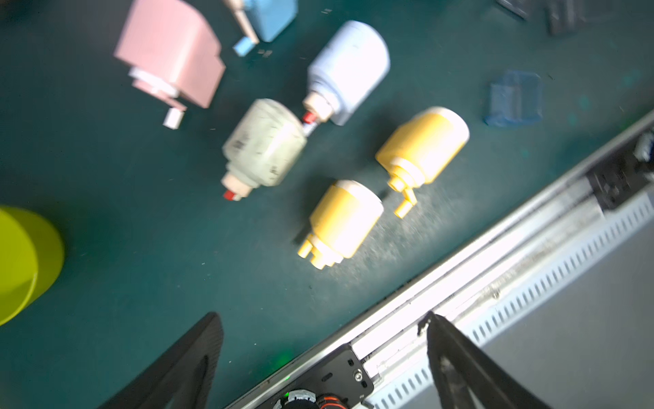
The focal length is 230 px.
(1) Which is the far one, the point at x=474, y=118 or the point at x=155, y=111?
Options: the point at x=474, y=118 | the point at x=155, y=111
Solution: the point at x=474, y=118
(2) Which is the far one, the point at x=584, y=394 or the point at x=420, y=111?
Options: the point at x=420, y=111 | the point at x=584, y=394
Solution: the point at x=584, y=394
(3) In the actual world, the point at x=584, y=394 is how far from the point at x=155, y=111?
Options: 13.7 in | 55.5 in | 27.5 in | 111.9 in
Solution: 27.5 in
(4) Depth to the point at x=351, y=258, please.
Options: 11.7 in | 25.8 in
Solution: 11.7 in
(5) Checking: how far is the point at x=347, y=121 from my camera right now?
Options: 21.0 in | 11.3 in
Solution: 11.3 in
(6) I'd like the distance from the camera to the point at x=230, y=206.
Options: 47.7 in | 10.9 in | 99.8 in | 22.8 in
Solution: 10.9 in
(7) distance the point at x=347, y=121 and the point at x=474, y=118
Options: 3.6 in | 6.8 in
Solution: 6.8 in
